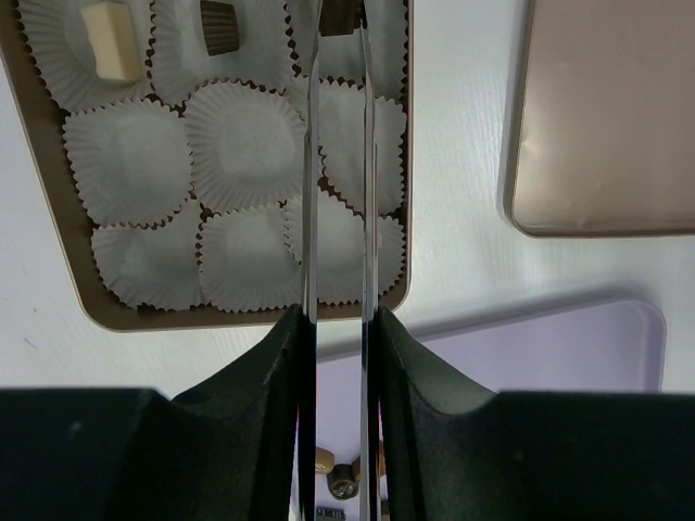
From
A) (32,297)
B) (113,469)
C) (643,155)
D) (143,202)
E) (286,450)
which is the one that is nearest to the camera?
(113,469)

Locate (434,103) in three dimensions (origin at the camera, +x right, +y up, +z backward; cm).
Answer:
(5.2, 9.5, -25.4)

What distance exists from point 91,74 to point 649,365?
16.89 inches

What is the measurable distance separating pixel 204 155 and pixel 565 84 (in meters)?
0.217

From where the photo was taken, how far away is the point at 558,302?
308mm

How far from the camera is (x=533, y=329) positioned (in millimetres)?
315

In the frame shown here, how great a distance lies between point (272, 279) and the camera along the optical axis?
0.285 m

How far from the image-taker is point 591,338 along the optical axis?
1.047ft

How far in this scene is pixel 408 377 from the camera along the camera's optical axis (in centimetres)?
8.4

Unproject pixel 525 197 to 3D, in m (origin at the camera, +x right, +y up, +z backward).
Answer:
(0.116, 0.043, -0.278)

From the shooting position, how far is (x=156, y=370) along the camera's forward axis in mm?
318

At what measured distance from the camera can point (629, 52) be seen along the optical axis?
0.248 metres

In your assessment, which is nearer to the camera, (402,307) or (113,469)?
(113,469)

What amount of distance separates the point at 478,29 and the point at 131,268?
253 mm

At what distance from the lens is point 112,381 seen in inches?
12.62

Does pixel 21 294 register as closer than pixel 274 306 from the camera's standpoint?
No

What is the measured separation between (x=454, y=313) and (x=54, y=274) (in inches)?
10.95

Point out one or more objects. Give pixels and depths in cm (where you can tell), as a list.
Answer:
- tin [250, 319]: 24.8 cm
- brown chocolate [340, 14]
